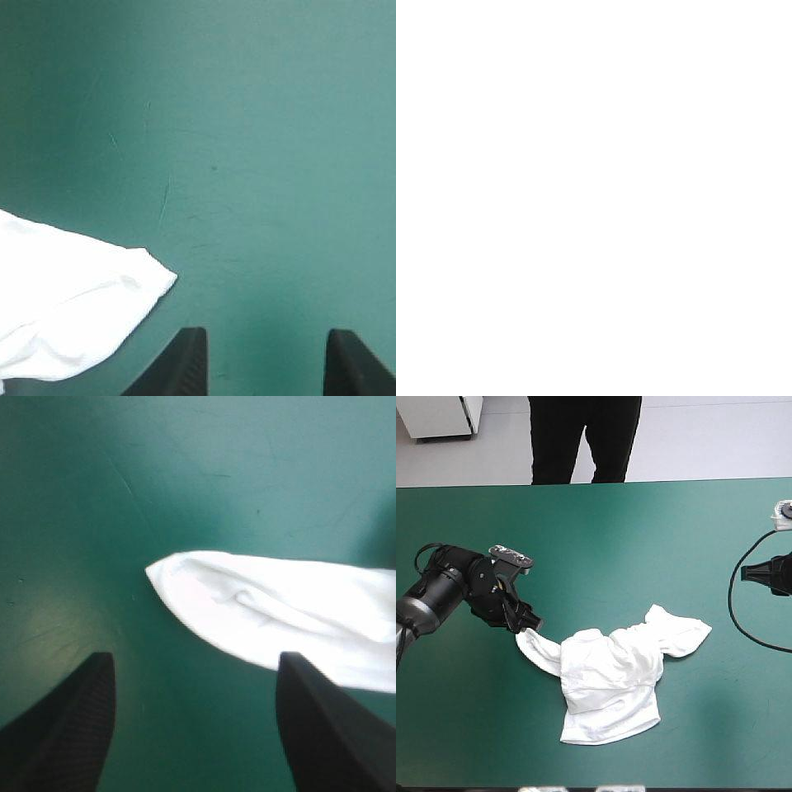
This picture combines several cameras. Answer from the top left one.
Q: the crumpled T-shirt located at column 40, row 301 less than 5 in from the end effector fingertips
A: No
